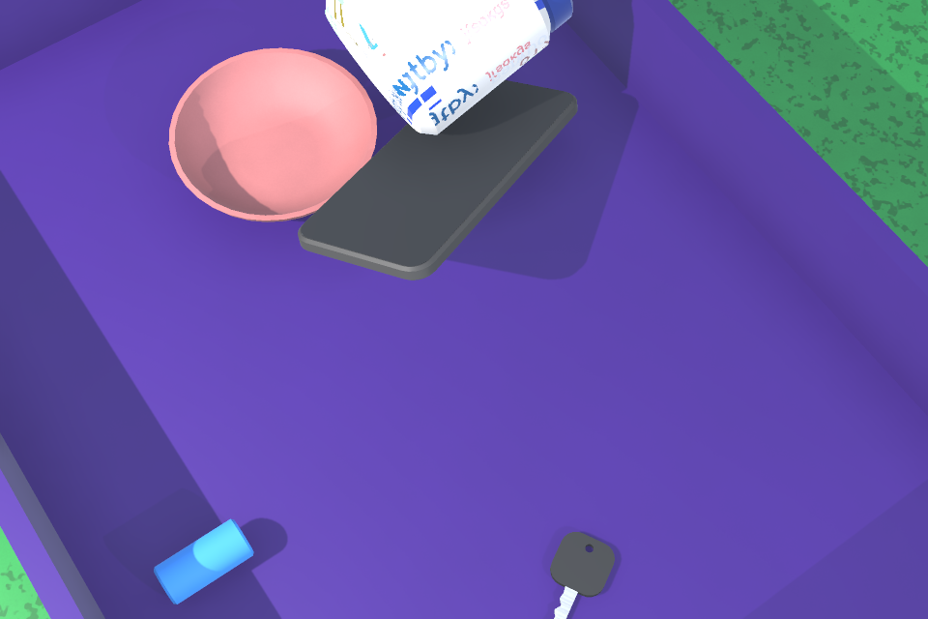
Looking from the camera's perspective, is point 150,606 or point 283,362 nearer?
point 150,606

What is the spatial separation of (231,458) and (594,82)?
11.47 inches

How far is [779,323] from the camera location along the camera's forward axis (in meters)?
0.631

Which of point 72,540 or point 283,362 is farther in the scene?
point 283,362

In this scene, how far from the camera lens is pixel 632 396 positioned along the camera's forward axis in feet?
2.008

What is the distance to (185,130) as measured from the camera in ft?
2.148

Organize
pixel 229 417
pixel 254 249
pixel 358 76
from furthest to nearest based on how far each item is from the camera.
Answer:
pixel 358 76, pixel 254 249, pixel 229 417

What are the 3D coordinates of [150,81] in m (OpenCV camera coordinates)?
(-0.176, -0.128, 0.692)

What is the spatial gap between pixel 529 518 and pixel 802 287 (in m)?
0.191

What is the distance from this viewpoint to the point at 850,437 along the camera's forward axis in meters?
0.604

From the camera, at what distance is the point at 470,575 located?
571 millimetres

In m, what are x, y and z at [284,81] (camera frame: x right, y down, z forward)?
(-0.098, -0.125, 0.679)

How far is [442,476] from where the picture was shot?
23.30 inches

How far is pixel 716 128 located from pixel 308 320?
0.231 meters

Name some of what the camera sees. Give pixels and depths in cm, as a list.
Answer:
- cylinder [203, 561]: 55.2 cm
- key [580, 569]: 57.0 cm

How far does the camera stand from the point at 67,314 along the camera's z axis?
24.68 inches

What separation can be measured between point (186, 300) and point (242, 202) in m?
0.060

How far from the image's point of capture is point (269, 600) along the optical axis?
0.564 m
